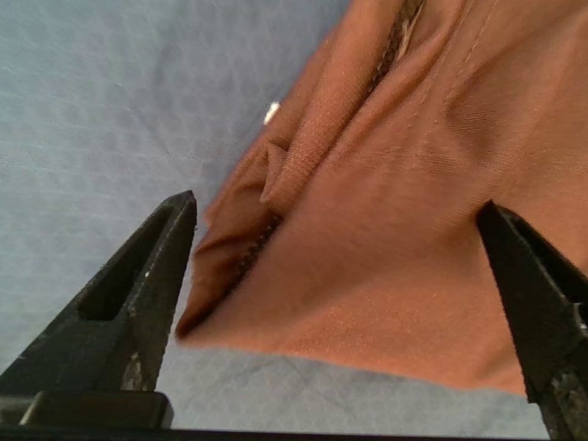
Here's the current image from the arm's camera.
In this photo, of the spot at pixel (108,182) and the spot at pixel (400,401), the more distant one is the spot at pixel (400,401).
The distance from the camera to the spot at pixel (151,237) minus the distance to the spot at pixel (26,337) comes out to -4.5 centimeters.
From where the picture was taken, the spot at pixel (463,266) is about 12.7 centimeters away.
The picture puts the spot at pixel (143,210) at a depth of 13.4 centimeters.
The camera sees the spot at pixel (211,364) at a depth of 15.6 centimeters.
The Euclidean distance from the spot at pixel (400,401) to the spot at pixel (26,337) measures 15.2 centimeters.
